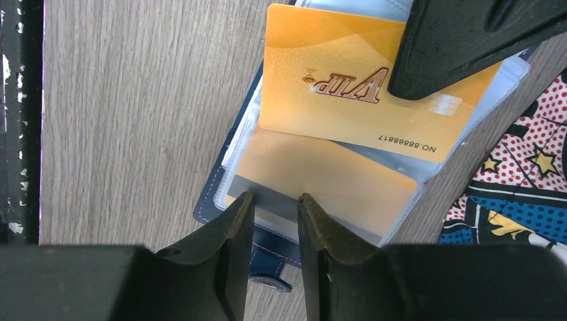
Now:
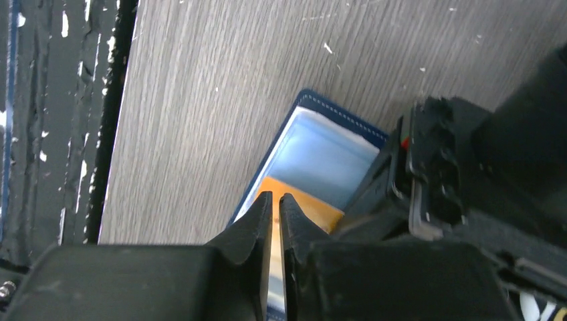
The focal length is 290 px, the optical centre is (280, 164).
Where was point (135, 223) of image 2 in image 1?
[86, 145]
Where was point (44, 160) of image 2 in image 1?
out of view
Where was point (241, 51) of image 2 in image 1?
out of view
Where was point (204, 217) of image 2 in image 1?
[177, 133]
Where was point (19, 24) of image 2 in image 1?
out of view
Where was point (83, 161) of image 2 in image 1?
[3, 55]
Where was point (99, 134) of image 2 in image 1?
[20, 11]
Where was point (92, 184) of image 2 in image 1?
[22, 91]
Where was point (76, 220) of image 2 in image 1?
[7, 142]
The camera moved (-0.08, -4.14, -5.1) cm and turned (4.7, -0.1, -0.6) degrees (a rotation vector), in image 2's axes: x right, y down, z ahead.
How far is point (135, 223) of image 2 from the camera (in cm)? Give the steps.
In image 1: (86, 145)
Lens distortion: small
With the camera's turn undone = (86, 145) rotated by (-4.7, 0.1, 0.6) degrees = (87, 167)
Disparity in y = 167 - 223 = -56 px
Pixels from centre = 167 - 164 = 3 px
Depth = (focal length * move down - pixels from centre * move ahead) / disparity = (290 * (-4.14) - 3 * (-5.1)) / (-56) = (-1200.6 - (-15.3)) / (-56) = -1185.3 / (-56) = 21.2 cm
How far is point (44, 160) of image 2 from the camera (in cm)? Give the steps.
In image 1: out of view, so can't triangulate
Depth ≈ 19.7 cm
